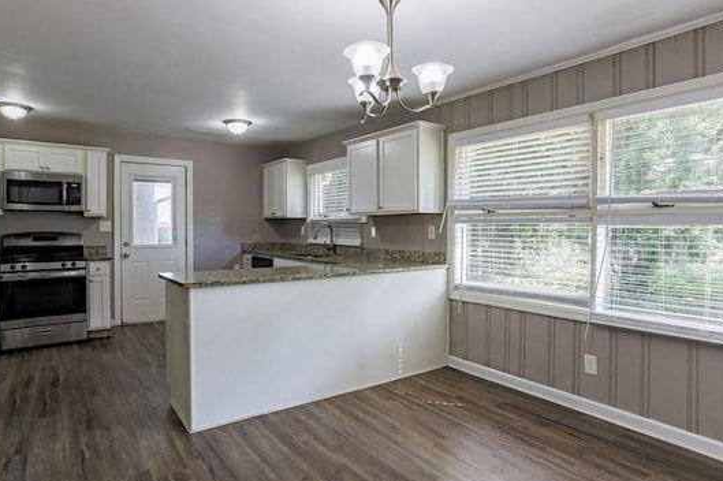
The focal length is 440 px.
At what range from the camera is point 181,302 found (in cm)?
278

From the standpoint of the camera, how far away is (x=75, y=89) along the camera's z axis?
351 cm

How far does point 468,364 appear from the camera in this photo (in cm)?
388

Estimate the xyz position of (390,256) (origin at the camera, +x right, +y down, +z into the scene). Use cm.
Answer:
(28, 16, 457)

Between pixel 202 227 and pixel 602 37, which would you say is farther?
pixel 202 227

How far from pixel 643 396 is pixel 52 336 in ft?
16.5

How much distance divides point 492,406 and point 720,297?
148 cm

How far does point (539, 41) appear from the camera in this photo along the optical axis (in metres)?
2.76

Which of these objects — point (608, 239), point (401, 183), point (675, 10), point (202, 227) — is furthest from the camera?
point (202, 227)

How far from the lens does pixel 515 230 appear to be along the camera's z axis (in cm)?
354

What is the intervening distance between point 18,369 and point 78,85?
2.45 metres

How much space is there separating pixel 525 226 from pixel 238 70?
2447 mm

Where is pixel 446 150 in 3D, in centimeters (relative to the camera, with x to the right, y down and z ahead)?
(75, -80, 397)

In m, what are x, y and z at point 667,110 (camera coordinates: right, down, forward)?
(1.77, -0.76, 2.67)

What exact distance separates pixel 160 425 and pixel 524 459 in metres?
2.14

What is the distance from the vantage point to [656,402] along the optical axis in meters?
2.79

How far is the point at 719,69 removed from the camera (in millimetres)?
2470

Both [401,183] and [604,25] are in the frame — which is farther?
[401,183]

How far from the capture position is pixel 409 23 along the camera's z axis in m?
2.48

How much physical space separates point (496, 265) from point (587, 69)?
5.10 feet

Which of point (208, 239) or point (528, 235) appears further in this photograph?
point (208, 239)

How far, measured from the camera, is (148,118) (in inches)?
177

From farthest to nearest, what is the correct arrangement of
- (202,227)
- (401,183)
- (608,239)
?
(202,227), (401,183), (608,239)
